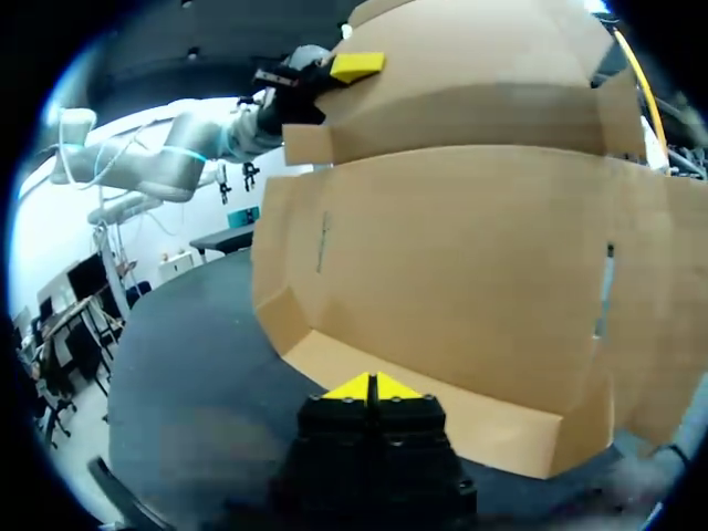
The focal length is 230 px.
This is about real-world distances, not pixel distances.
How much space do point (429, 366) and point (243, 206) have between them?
10.924 ft

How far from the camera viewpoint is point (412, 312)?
0.434 ft

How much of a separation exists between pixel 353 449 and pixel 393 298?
9.3 centimetres

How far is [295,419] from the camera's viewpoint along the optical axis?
0.110m

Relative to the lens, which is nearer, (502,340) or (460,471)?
(460,471)

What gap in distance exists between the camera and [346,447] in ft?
0.201

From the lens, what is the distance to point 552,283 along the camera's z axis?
80 millimetres

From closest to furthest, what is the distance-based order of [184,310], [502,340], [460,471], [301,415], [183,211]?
[460,471], [301,415], [502,340], [184,310], [183,211]

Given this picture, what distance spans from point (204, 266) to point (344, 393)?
61.4 centimetres

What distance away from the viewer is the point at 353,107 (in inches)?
5.62

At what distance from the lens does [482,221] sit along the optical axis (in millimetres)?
99

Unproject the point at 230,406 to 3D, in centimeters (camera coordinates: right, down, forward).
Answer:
(-9.1, 8.0, 11.5)

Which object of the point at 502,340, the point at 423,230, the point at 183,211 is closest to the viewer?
the point at 502,340

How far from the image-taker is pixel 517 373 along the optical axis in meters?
0.094

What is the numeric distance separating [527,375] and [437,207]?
0.326 ft

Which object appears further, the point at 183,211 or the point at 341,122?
the point at 183,211

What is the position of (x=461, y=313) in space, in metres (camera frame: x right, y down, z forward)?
(0.047, 0.015, 0.112)

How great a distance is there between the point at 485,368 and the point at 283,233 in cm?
19.2

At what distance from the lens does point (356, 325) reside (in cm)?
16.2

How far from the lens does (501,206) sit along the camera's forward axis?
9.2 centimetres

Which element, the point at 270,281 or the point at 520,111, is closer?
the point at 520,111

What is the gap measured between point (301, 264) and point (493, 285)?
0.150m

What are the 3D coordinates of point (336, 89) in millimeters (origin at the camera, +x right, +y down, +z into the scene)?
(-29, -170, 148)
